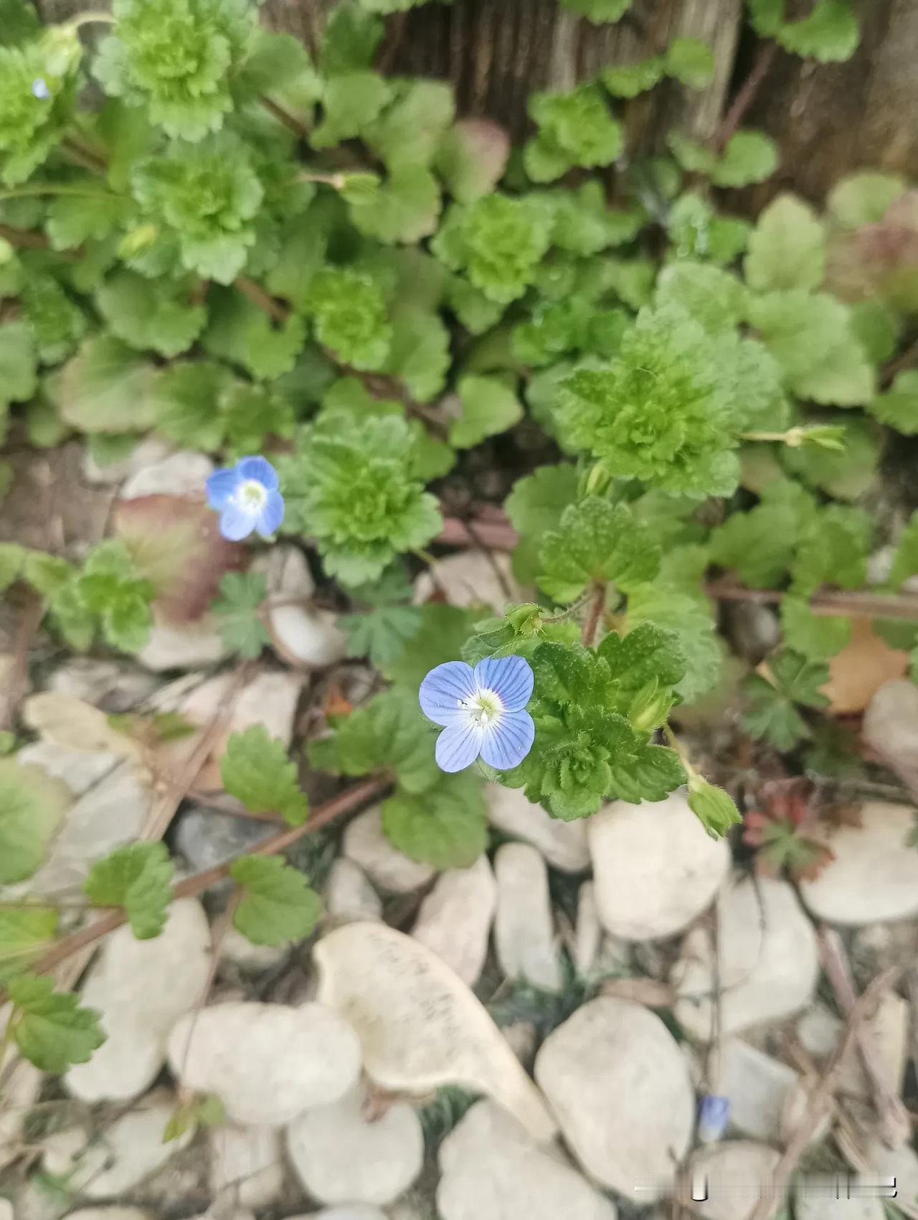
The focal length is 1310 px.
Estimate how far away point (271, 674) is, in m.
0.15
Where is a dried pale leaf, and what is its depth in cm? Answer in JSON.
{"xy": [76, 725], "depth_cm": 14.2}
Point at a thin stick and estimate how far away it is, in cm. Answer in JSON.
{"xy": [219, 869], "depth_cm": 13.1}
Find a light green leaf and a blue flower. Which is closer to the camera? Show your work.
Light green leaf: pixel (381, 740), depth ≈ 13.3 cm
Blue flower: pixel (480, 711), depth ≈ 10.4 cm
Depths: 10.4 < 13.3
Closer: blue flower
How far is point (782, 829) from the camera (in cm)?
13.7
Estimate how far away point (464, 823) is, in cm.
13.4
